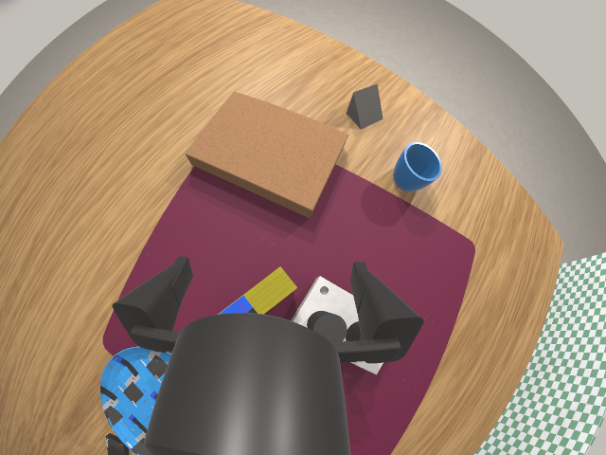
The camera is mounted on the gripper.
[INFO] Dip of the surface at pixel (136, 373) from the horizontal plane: 0°
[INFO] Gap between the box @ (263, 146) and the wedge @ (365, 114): 44 mm
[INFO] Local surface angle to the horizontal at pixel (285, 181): 0°
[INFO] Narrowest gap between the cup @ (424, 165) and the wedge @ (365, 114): 73 mm
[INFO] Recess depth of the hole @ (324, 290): 8 mm
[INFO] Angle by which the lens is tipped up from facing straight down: 16°
